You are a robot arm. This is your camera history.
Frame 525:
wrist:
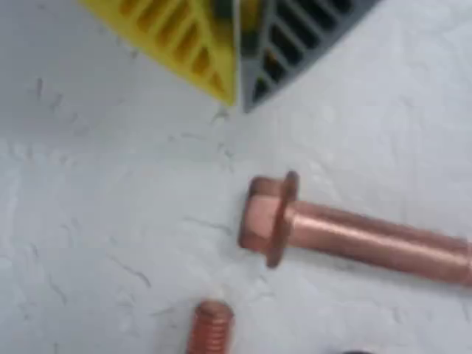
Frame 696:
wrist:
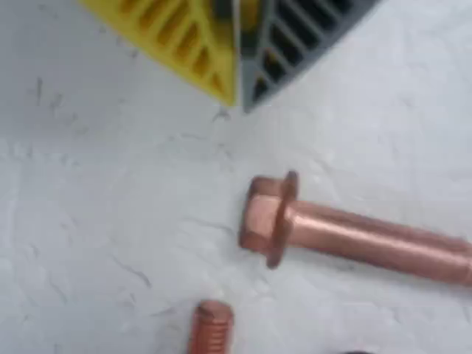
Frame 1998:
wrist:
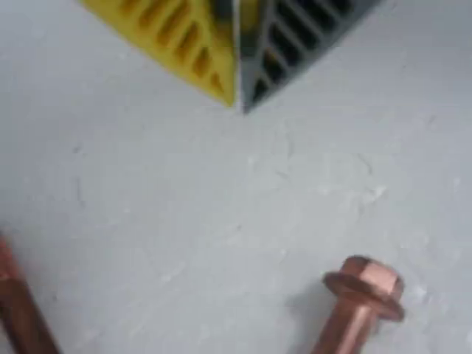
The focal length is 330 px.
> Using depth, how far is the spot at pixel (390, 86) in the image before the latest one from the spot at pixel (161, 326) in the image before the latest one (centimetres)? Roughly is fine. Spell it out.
Fifteen centimetres
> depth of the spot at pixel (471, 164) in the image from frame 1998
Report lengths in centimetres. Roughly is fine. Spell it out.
Twenty-one centimetres
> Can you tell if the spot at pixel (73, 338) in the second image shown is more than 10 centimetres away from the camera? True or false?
True
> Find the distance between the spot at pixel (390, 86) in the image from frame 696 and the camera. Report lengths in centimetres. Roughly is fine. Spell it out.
Sixteen centimetres
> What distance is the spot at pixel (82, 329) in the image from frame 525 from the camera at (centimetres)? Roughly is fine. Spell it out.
Fifteen centimetres
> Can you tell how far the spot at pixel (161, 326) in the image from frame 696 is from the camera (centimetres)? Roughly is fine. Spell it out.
Fifteen centimetres
